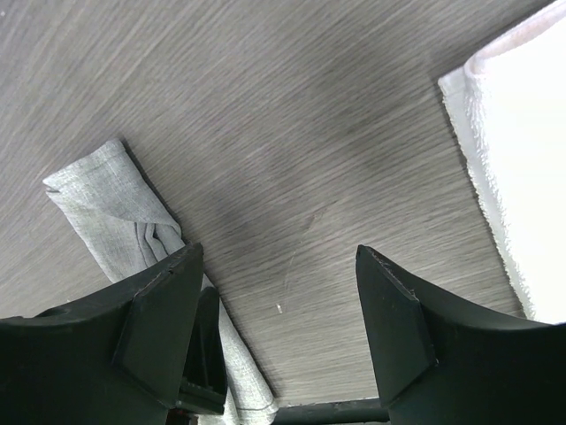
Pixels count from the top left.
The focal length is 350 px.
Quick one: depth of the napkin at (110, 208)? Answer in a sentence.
Judging by eye, the napkin at (110, 208) is 239 mm from the camera.
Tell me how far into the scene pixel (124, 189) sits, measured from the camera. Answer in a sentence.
From the viewpoint of this photo, pixel (124, 189) is 234 mm away.
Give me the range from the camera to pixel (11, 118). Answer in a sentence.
Relative to the camera, pixel (11, 118) sits at a depth of 278 mm.
